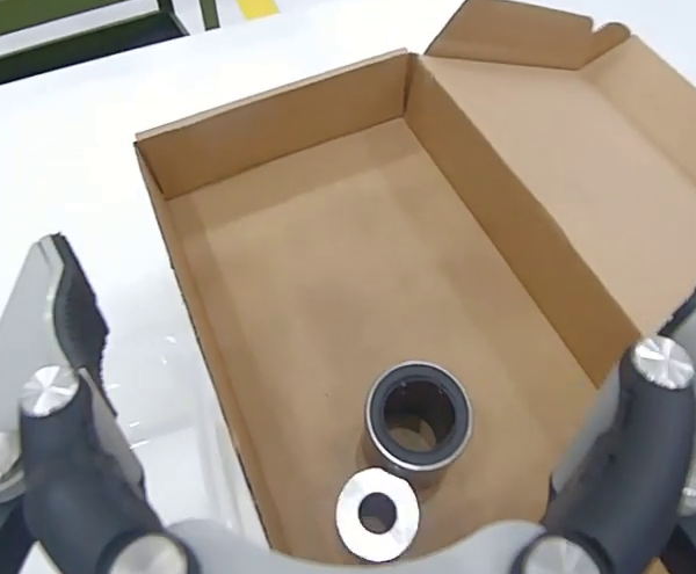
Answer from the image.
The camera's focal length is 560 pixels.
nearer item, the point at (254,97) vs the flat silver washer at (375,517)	The flat silver washer at (375,517).
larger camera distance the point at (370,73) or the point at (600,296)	The point at (370,73).
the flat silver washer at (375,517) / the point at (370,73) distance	29.0cm.
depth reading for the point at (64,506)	7.6cm.
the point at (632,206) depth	36.7cm.
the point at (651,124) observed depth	45.4cm.
